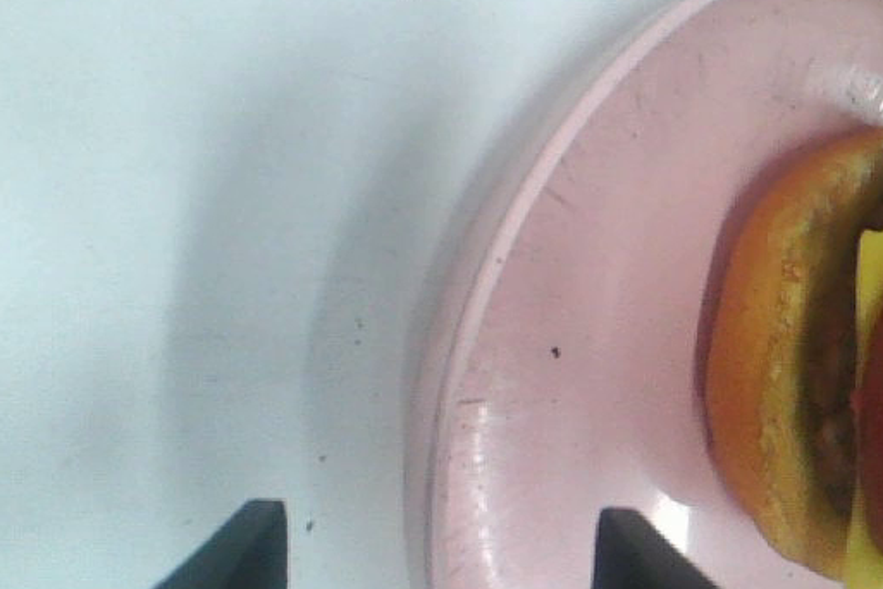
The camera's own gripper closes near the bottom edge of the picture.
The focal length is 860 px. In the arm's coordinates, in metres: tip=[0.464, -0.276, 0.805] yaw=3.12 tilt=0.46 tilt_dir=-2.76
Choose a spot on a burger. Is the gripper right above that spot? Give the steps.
Burger: at (854, 383)
Spot straight below the gripper: (352, 469)
Gap right in the picture ≈ 0.089 m
Gap up in the picture ≈ 0.015 m
Picture right, in the arm's axes = (cos(yaw), sin(yaw)) = (cos(3.12), sin(3.12)) = (-1.000, 0.022)
Picture up, in the arm's axes = (-sin(yaw), cos(yaw)) = (-0.022, -1.000)
Move = gap right × picture right + gap up × picture up = 0.089 × (-1.000, 0.022) + 0.015 × (-0.022, -1.000) = (-0.089, -0.013) m
Goal = tip + move = (0.464, -0.276) + (-0.089, -0.013) = (0.375, -0.289) m
Distance to move = √((-0.089)² + (-0.013)²) = 0.090 m
Lined up (within 0.02 m)? 0.090 ≥ 0.02, so no
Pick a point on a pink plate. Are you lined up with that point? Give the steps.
Pink plate: at (556, 415)
Spot straight below the gripper: (352, 469)
Gap right in the picture ≈ 0.043 m
Gap up in the picture ≈ 0.005 m
Picture right, in the arm's axes = (cos(yaw), sin(yaw)) = (cos(3.12), sin(3.12)) = (-1.000, 0.022)
Picture up, in the arm's axes = (-sin(yaw), cos(yaw)) = (-0.022, -1.000)
Move = gap right × picture right + gap up × picture up = 0.043 × (-1.000, 0.022) + 0.005 × (-0.022, -1.000) = (-0.043, -0.004) m
Goal = tip + move = (0.464, -0.276) + (-0.043, -0.004) = (0.421, -0.280) m
Distance to move = √((-0.043)² + (-0.004)²) = 0.043 m
Lined up (within 0.02 m)? 0.043 ≥ 0.02, so no
